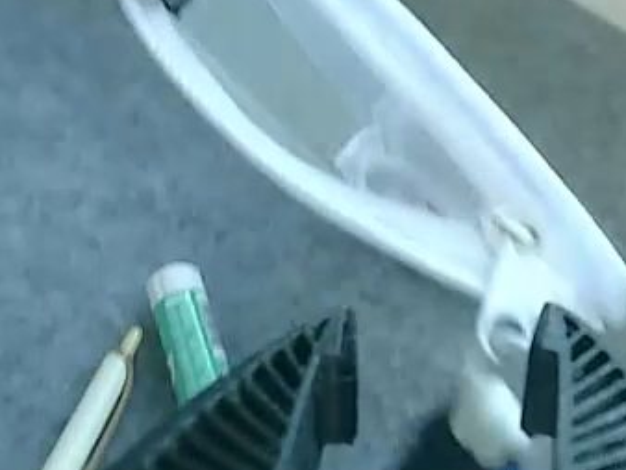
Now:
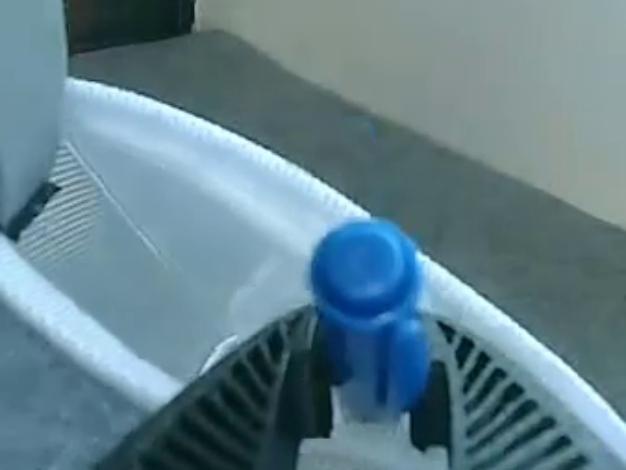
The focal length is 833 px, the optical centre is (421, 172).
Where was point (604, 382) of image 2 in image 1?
[579, 168]
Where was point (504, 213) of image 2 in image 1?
[503, 3]
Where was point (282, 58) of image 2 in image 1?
out of view
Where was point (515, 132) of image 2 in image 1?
out of view
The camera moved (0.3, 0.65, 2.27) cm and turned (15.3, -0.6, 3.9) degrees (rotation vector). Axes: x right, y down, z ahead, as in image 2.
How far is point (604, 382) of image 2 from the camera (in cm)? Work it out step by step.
Same point in image 1: (579, 168)
Lens distortion: small
Corrected for the turn = (579, 168) rotated by (-15.3, 0.6, -3.9) degrees = (601, 384)
Shift in x = 601 - 604 = -3 px, too small to triangulate
Depth by eye ≈ 37.9 cm
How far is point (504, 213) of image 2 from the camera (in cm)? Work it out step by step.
Same point in image 1: (503, 3)
Lens distortion: small
Corrected for the turn = (503, 3) rotated by (-15.3, 0.6, -3.9) degrees = (506, 222)
Shift in y = 222 - 213 = 9 px, too small to triangulate
Depth by eye ≈ 50.8 cm
